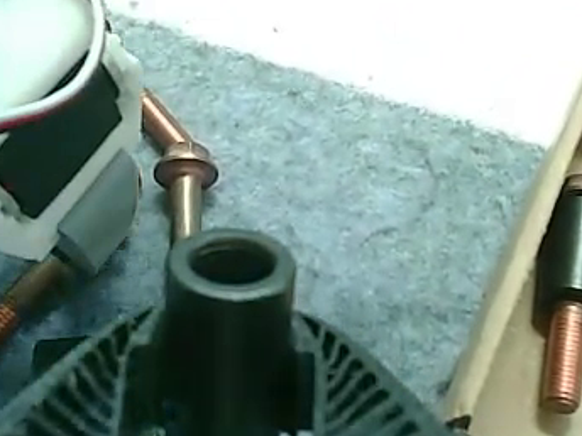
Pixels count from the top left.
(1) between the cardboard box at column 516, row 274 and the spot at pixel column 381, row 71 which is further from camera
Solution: The spot at pixel column 381, row 71.
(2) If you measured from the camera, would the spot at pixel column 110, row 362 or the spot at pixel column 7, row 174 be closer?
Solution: The spot at pixel column 110, row 362.
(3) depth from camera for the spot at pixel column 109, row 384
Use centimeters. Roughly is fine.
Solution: About 10 centimetres.
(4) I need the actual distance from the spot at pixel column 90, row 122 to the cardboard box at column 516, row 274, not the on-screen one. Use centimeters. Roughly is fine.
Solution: About 10 centimetres.
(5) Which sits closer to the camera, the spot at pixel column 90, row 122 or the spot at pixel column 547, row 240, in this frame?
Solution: The spot at pixel column 90, row 122.
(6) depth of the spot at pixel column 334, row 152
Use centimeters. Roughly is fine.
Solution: About 26 centimetres.
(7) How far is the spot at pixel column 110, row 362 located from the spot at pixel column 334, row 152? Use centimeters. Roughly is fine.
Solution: About 17 centimetres.
